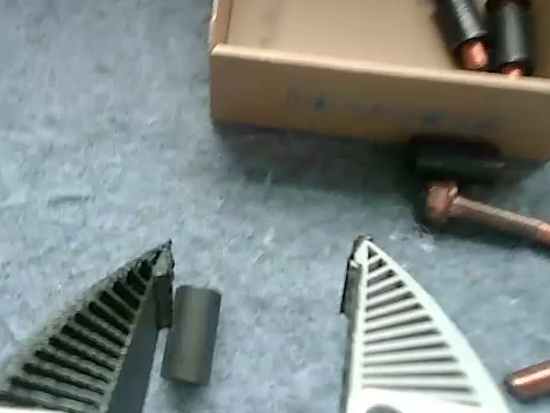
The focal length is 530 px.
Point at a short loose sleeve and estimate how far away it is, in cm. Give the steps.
Location: (192, 333)
Opposite edges: (184, 384), (198, 288)
Apparent size = sqrt((198 - 184)^2 + (384 - 288)^2) = 97 px
Real size: about 3.3 cm
Distance from the camera = focal length * real size / apparent size = 530 * 3.3 / 97 = 18.0 cm
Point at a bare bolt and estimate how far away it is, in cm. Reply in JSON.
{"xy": [496, 218], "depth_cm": 21.0}
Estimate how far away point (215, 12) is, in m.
0.21
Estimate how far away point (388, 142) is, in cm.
23.6
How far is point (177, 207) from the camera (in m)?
0.23
